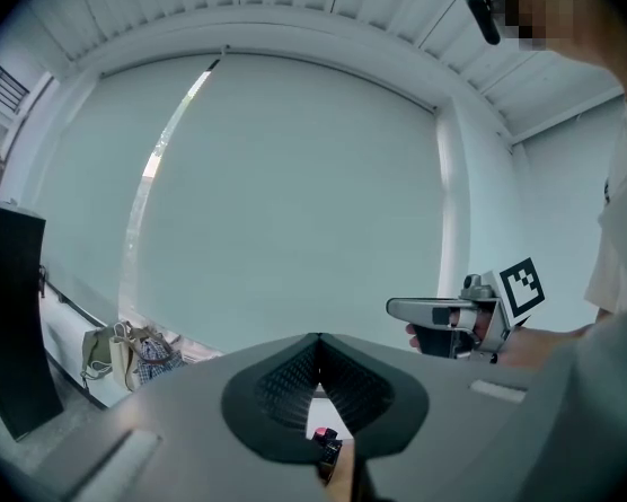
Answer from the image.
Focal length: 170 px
Operator: The surface at (240,117) is how far from the camera?
Robot: The surface at (240,117) sits about 0.769 m away.
Operator: Estimate the distance from the camera to the surface at (303,297).
Robot: 0.760 m or so.
Operator: What's the z-distance of the surface at (222,317) from the camera?
Robot: Estimated at 0.719 m.
Operator: Any idea how far the surface at (327,283) is from the surface at (212,301)?
Robot: Straight line: 0.547 m.
